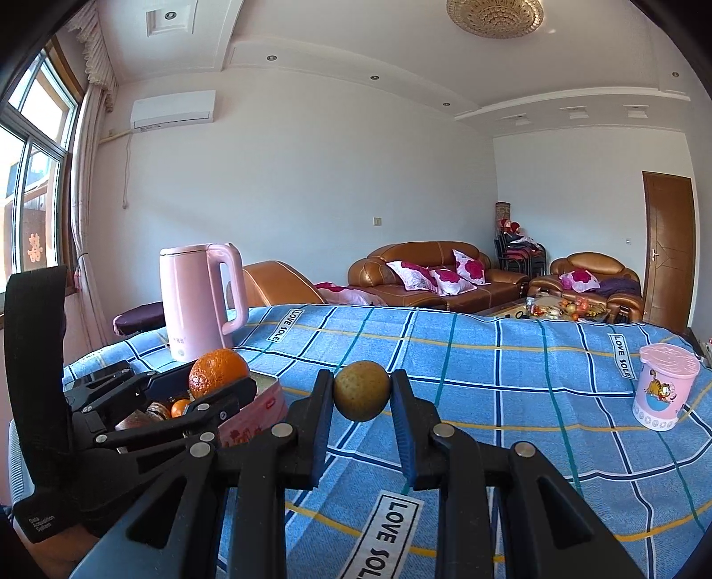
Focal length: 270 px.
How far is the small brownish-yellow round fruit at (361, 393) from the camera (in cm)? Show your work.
Physical size ≈ 2.7 cm
Edges: (361, 360), (361, 422)
Size in pixels = 422 - 360 = 62 px
Depth = focal length × physical size / size in pixels = 270 × 2.7 / 62 = 11.8 cm
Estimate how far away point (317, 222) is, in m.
2.53
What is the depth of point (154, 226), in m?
1.75
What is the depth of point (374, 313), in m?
0.50
